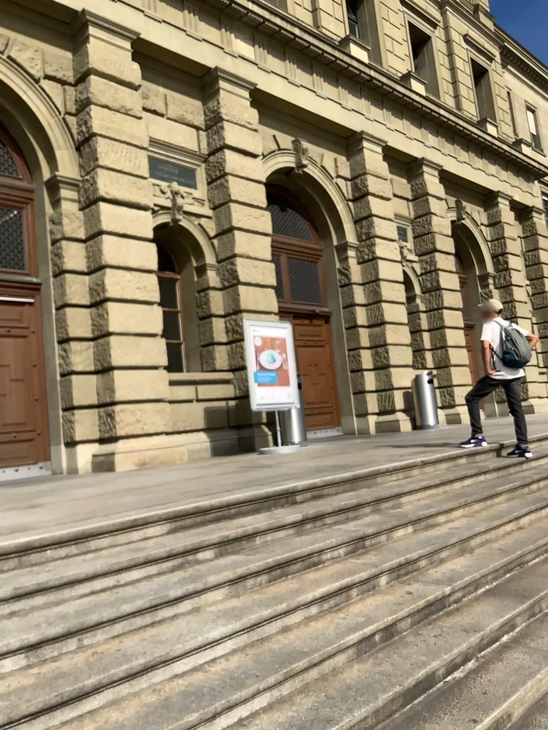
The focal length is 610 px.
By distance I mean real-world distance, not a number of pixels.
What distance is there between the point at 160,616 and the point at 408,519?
225cm

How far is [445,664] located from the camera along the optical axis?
9.71 ft

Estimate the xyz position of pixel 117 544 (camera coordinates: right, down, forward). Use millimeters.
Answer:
(-866, 1045, 3418)

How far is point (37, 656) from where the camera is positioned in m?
2.47

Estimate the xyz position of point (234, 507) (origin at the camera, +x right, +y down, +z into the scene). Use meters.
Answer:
(-0.27, 1.03, 4.22)

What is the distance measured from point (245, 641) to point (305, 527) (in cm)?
134

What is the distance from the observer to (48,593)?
2.85 m

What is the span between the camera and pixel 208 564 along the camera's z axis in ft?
10.8

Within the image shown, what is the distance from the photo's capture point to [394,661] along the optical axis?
2.94m

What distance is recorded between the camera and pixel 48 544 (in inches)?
130

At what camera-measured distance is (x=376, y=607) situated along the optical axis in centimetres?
337

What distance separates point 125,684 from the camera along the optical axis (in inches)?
96.4

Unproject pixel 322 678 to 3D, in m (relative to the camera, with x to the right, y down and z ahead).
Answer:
(0.22, 1.45, 2.76)

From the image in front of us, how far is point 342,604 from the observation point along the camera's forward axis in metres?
3.35
